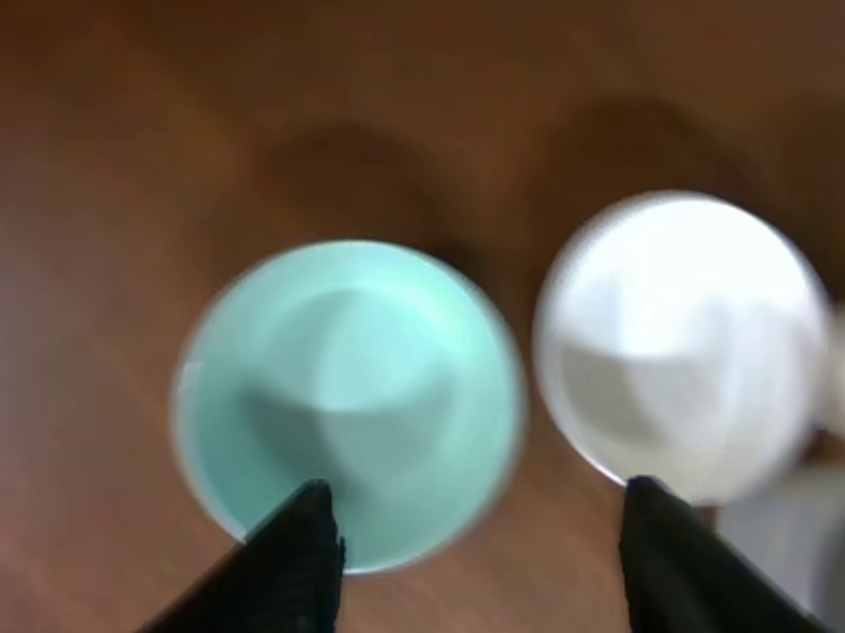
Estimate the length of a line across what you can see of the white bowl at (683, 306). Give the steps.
Actual span: about 12.3 cm
Edge pixels: (540, 306), (819, 381)
Apparent span = sqrt((819 - 540)^2 + (381 - 306)^2) = 289 px
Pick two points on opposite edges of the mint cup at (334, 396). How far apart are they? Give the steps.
Actual span: about 12.4 cm
Edge pixels: (187, 352), (517, 452)
Apparent span = sqrt((517 - 187)^2 + (452 - 352)^2) = 345 px
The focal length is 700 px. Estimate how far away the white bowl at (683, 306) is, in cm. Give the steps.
Distance from the camera = focal length * actual span / apparent span = 700 * 12.3 / 289 = 29.8 cm
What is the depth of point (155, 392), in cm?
28.5
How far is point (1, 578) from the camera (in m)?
0.271
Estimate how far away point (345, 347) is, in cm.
29.7
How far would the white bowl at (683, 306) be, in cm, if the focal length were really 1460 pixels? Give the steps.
Distance from the camera = focal length * actual span / apparent span = 1460 * 12.3 / 289 = 62.1 cm
